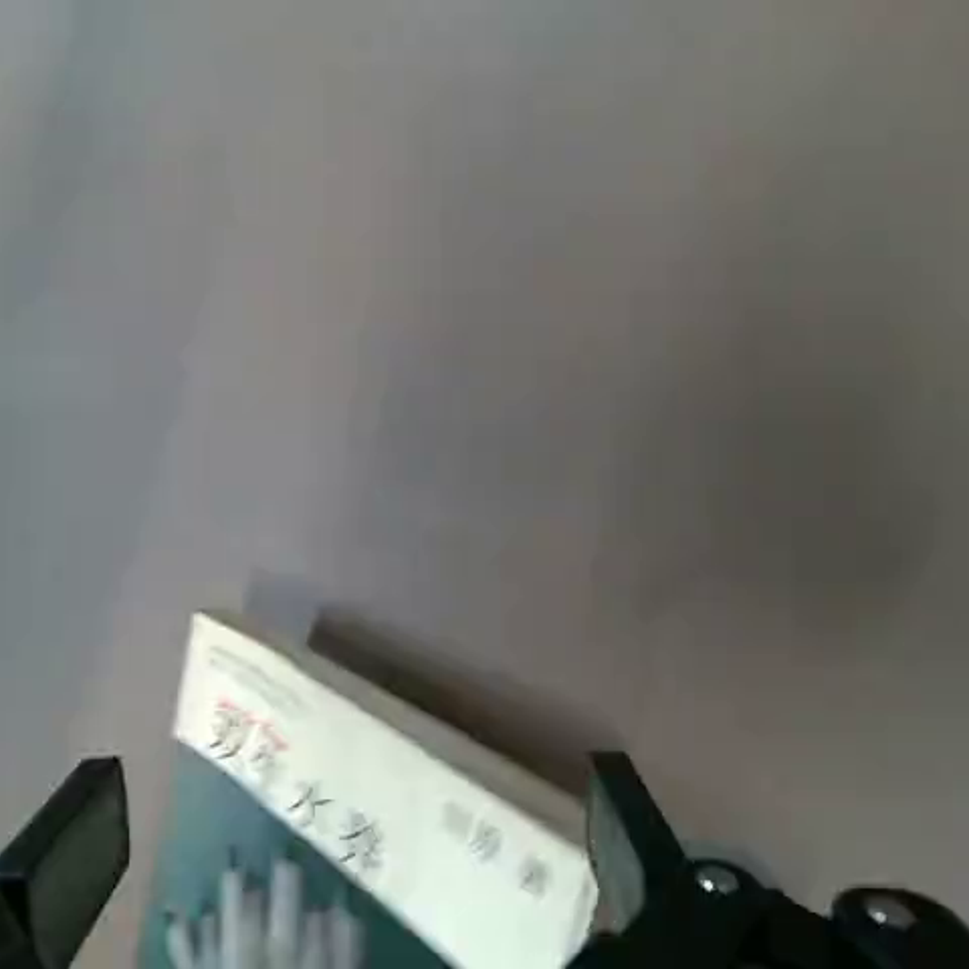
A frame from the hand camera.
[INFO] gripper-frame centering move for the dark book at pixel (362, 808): left 0.5cm, down 4.8cm
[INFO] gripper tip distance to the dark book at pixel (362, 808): 8.4cm
